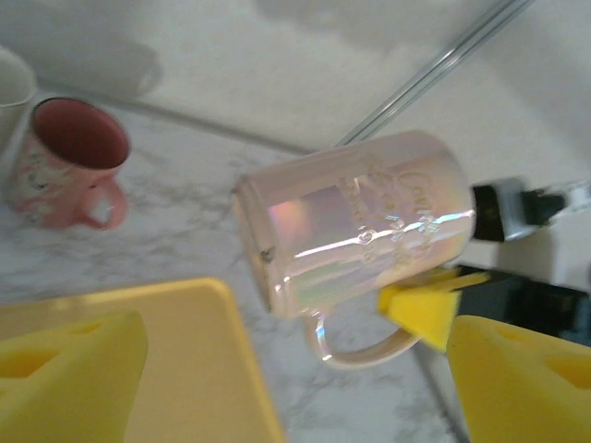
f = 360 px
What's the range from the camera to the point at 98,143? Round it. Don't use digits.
Thirty-eight centimetres
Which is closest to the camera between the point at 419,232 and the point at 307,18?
The point at 419,232
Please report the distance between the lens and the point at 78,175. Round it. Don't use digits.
Thirty-three centimetres
